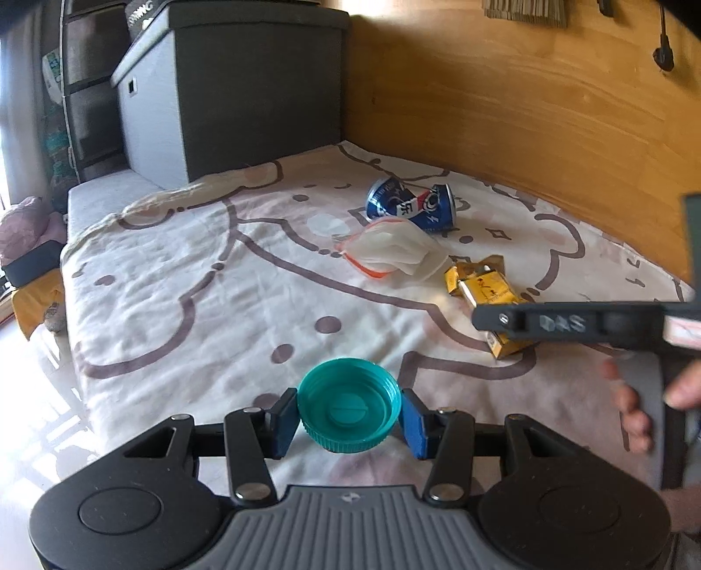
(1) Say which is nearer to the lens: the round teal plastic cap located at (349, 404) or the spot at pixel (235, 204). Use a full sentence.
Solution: Depth-wise, of the round teal plastic cap located at (349, 404) and the spot at pixel (235, 204), the nearer is the round teal plastic cap located at (349, 404).
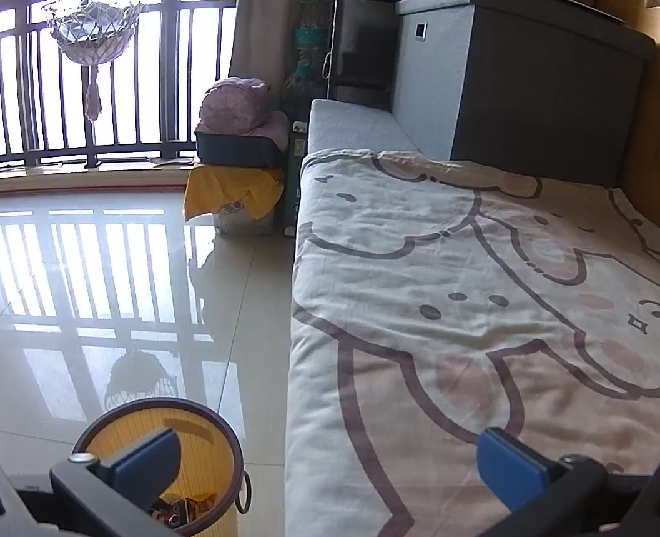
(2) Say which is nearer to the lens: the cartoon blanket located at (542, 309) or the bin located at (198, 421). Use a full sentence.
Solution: Depth-wise, of the cartoon blanket located at (542, 309) and the bin located at (198, 421), the nearer is the cartoon blanket.
